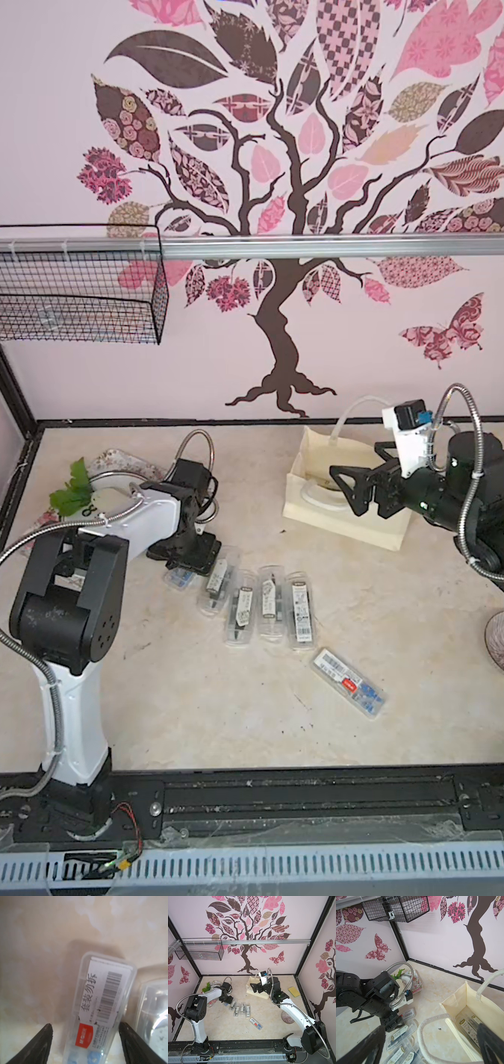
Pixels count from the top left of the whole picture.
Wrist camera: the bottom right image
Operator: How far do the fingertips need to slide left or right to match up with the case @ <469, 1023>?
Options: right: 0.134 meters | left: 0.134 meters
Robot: right: 0.134 meters
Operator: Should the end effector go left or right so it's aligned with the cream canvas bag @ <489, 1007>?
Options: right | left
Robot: right
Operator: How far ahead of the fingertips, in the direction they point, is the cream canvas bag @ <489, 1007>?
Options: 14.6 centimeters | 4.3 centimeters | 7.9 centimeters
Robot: 14.6 centimeters
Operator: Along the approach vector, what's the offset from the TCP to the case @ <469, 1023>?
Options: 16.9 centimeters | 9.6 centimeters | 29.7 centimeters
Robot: 16.9 centimeters
